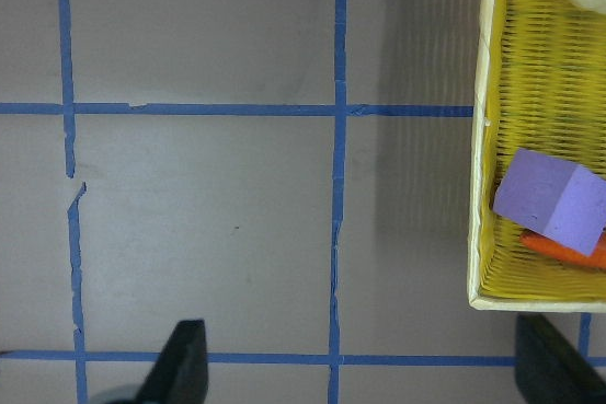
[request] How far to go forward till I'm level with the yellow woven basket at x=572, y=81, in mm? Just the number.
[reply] 295
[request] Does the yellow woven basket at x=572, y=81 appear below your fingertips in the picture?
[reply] no
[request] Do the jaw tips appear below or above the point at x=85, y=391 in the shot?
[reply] above
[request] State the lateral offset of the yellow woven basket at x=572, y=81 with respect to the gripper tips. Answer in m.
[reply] right: 0.206
